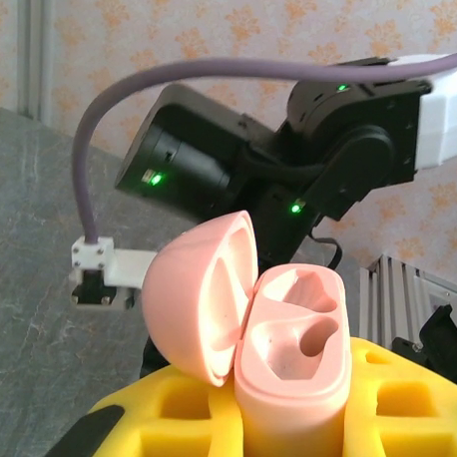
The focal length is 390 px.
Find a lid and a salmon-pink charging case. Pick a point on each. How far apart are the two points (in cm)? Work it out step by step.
Lid: at (200, 279), depth ~ 6.2 cm
Salmon-pink charging case: at (277, 327), depth ~ 7.4 cm
Difference in the image plane ~ 1.6 cm
Depth difference = 7.4 - 6.2 = 1.2 cm
Straight-line distance = sqrt(difference in the image plane**2 + depth difference**2) = sqrt(1.6**2 + 1.2**2) = 2.0 cm
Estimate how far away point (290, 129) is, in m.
0.24
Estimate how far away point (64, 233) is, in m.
0.51
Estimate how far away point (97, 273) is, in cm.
24.5
